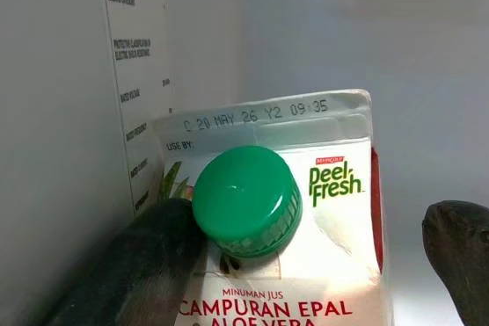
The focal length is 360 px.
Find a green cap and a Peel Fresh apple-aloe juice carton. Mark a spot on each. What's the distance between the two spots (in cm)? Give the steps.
Green cap: pixel (246, 201), depth ~ 8.2 cm
Peel Fresh apple-aloe juice carton: pixel (290, 271), depth ~ 8.7 cm
Difference in the image plane ~ 2.0 cm
Depth difference = 8.7 - 8.2 = 0.5 cm
Distance = sqrt(difference in the image plane**2 + depth difference**2) = sqrt(2.0**2 + 0.5**2) = 2.1 cm
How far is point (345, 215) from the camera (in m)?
0.09
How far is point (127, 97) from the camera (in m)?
0.10
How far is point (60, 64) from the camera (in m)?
0.07
